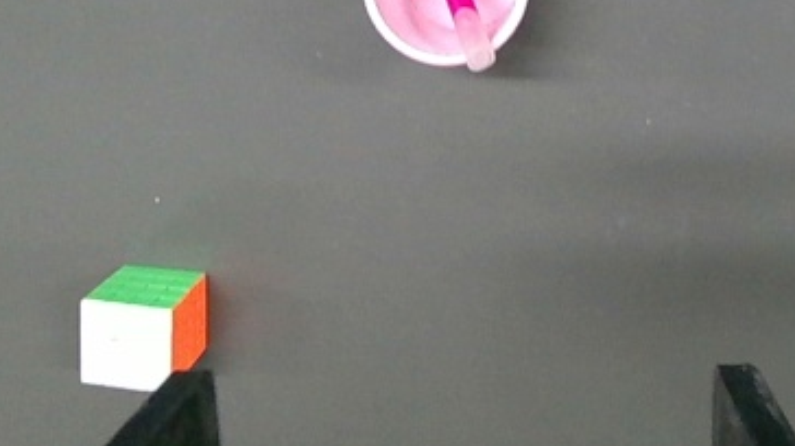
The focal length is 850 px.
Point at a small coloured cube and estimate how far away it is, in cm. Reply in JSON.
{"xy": [145, 322], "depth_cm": 54.9}
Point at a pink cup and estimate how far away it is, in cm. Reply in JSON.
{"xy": [407, 5], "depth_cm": 51.5}
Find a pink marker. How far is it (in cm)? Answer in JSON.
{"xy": [468, 27], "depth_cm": 46.1}
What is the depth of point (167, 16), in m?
0.565
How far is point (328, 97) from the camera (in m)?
0.573
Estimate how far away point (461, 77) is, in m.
0.566
